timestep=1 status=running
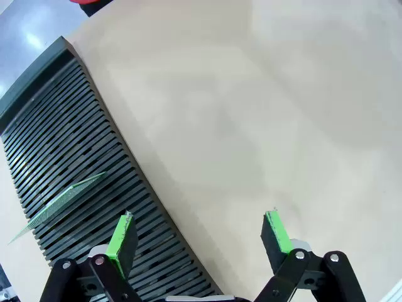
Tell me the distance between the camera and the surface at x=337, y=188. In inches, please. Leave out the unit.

8.8

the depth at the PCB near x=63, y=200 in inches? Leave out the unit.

8.9

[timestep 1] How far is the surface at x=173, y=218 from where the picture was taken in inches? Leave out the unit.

9.4

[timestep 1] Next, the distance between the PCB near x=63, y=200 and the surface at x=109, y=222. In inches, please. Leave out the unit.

2.5

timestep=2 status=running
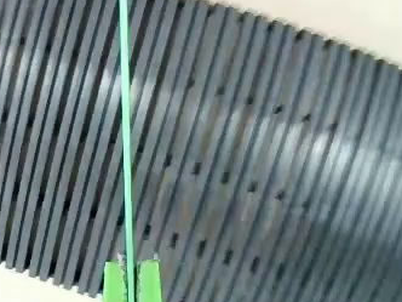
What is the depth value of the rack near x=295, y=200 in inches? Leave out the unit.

9.4

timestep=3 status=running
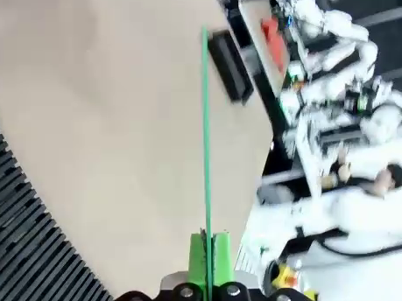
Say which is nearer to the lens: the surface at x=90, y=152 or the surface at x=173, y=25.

surface at x=90, y=152

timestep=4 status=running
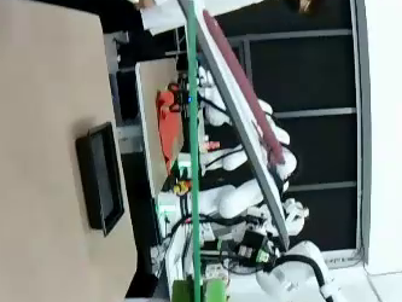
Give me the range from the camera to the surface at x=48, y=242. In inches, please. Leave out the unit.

22.2

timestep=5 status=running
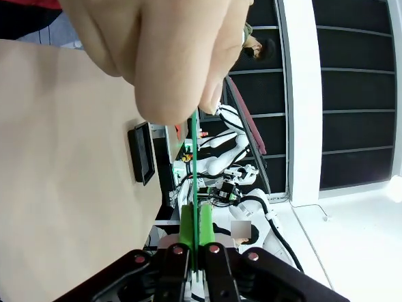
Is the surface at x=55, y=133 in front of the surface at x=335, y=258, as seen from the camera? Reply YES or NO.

YES

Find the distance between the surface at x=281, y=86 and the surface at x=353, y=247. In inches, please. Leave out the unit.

122.3

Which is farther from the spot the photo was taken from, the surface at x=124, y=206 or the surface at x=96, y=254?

surface at x=124, y=206

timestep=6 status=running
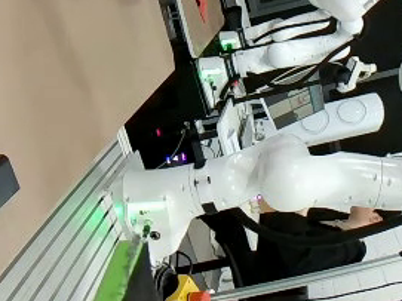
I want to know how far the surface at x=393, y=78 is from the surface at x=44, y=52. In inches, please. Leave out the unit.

180.7

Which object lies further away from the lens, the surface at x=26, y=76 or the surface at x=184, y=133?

surface at x=184, y=133

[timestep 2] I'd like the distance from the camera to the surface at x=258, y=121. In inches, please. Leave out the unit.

9.2

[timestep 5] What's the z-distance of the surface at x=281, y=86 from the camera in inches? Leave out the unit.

170.6

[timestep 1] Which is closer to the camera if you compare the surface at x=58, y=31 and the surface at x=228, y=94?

surface at x=228, y=94

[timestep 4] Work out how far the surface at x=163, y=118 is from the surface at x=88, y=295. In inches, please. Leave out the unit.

61.0

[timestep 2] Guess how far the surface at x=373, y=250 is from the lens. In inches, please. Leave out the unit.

9.5

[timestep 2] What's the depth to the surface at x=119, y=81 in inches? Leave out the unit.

8.8

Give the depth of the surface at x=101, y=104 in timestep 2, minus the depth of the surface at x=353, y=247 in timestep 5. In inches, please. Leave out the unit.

-118.9

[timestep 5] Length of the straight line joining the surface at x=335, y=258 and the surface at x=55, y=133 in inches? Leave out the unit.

156.0

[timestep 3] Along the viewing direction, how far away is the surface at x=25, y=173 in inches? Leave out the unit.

10.1

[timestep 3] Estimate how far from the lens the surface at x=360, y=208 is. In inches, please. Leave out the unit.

32.8

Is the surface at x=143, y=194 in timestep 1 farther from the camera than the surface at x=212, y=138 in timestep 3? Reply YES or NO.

NO

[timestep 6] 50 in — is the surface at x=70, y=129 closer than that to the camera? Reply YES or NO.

YES

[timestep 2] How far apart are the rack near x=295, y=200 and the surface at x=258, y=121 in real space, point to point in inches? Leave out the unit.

1.9

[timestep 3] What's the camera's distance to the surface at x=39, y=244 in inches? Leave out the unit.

9.0

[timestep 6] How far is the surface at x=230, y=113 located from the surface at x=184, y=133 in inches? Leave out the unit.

14.3

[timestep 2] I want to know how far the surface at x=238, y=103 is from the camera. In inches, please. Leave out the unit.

9.0

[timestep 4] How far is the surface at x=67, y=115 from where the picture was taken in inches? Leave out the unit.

27.0

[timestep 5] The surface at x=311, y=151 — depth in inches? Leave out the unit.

171.8

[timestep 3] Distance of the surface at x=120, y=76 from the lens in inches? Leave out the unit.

16.4

